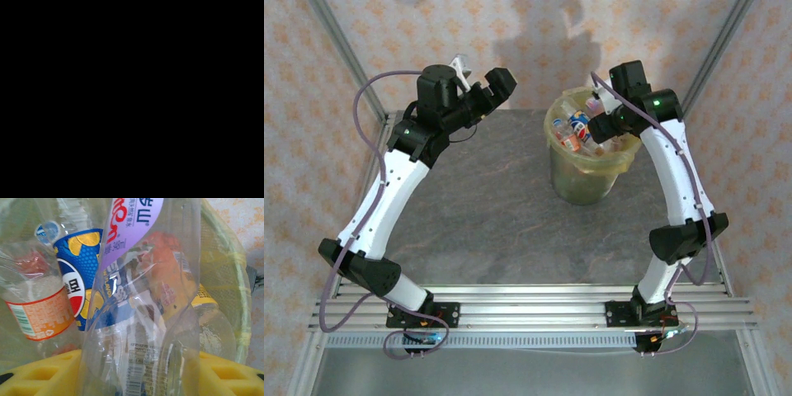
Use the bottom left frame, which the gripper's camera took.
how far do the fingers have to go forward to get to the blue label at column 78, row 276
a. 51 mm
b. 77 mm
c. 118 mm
a
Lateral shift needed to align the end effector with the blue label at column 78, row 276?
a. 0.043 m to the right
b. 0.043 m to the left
b
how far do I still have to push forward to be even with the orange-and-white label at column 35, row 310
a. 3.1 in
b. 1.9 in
b
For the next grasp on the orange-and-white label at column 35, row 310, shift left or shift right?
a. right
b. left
b
